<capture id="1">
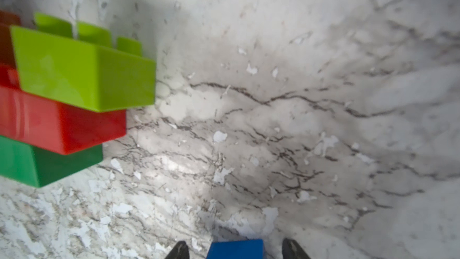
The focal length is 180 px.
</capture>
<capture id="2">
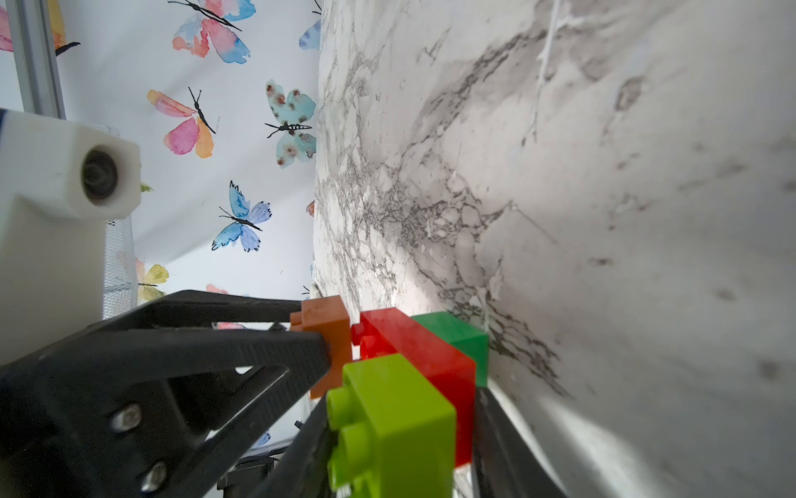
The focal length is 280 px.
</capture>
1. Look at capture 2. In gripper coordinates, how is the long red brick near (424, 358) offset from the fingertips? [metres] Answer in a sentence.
Move the gripper 0.007 meters right, 0.018 meters up and 0.003 meters forward.
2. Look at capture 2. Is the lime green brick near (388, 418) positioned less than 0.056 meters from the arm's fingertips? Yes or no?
Yes.
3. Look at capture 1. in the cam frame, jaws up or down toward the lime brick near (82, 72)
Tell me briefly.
Up, toward the lime brick near (82, 72).
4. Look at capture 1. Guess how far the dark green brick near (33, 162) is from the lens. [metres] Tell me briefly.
0.071 meters or so.
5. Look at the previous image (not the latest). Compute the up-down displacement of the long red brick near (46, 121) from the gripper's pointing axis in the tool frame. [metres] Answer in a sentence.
Offset is 0.069 meters up.
